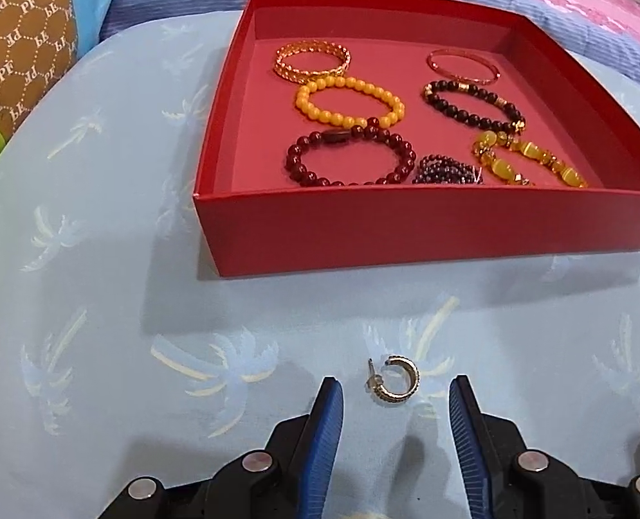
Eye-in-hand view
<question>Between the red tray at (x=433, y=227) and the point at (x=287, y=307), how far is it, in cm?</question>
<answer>about 7 cm</answer>
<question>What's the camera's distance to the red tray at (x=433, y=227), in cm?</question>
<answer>about 15 cm</answer>
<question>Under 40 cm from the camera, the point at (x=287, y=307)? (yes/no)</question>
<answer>yes</answer>
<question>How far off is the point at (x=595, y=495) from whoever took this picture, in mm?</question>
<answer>about 57 mm</answer>
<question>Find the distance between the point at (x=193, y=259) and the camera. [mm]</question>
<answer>about 173 mm</answer>
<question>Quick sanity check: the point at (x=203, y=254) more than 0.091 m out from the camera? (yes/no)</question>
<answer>yes</answer>
